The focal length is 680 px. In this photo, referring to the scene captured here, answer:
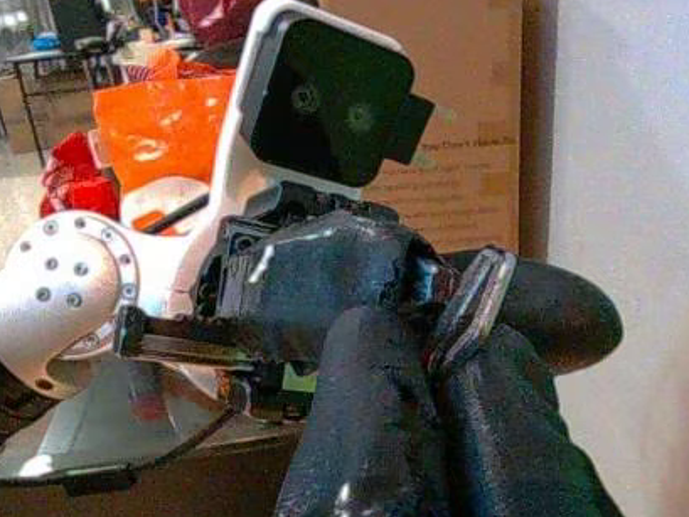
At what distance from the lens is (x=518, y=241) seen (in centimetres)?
66.6

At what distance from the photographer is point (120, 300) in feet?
0.891

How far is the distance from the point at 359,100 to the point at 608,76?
393 millimetres

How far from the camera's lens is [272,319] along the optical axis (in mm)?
128

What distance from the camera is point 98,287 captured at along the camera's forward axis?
27.1 centimetres

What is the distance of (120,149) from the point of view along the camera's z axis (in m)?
0.854

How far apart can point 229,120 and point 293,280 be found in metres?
0.097

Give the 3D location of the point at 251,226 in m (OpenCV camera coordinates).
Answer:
(-0.027, -0.009, 0.198)

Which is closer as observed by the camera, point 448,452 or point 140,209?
point 448,452

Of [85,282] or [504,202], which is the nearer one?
[85,282]

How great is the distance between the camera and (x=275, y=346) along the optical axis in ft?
0.434

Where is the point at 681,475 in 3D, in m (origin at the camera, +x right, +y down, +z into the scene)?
(0.244, 0.158, 0.473)

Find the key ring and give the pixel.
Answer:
(480, 293)

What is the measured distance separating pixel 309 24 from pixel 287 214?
0.177 feet

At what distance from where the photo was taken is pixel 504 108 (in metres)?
0.618

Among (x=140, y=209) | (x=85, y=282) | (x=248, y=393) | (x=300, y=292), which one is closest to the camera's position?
(x=300, y=292)

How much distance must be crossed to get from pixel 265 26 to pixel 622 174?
40.5cm

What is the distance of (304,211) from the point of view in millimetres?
205
